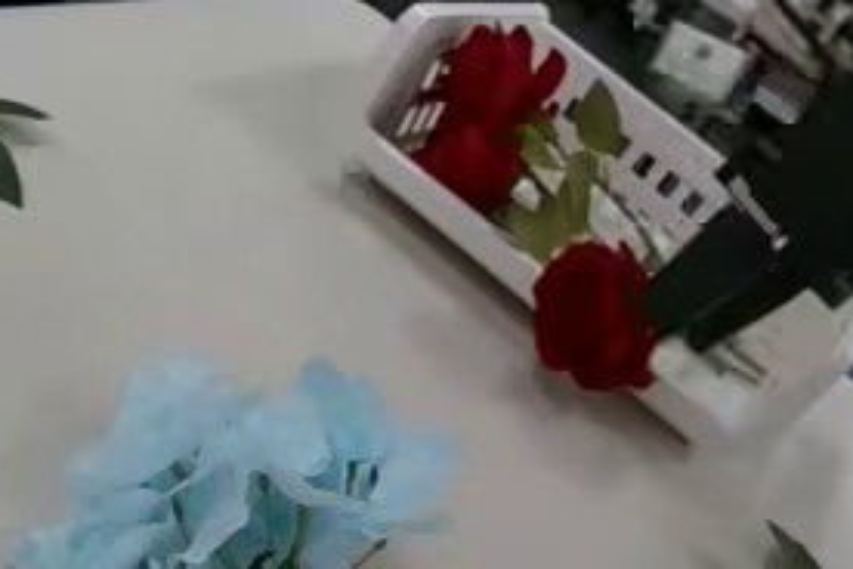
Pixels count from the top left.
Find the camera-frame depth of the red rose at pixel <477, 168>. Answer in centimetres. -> ~83.3 centimetres
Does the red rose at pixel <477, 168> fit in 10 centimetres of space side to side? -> Yep
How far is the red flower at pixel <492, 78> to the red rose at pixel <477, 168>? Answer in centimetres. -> ~6.6 centimetres
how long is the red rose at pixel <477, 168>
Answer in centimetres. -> ~6.7 centimetres
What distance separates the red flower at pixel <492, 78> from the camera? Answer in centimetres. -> ~84.3 centimetres
